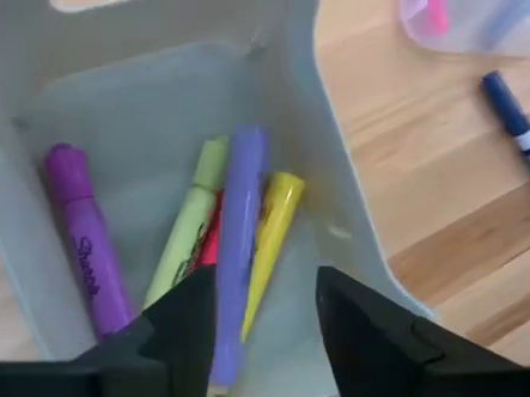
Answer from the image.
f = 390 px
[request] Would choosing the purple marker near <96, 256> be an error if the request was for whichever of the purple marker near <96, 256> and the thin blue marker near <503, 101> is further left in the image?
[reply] no
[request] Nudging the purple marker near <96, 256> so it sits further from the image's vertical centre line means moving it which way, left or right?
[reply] left
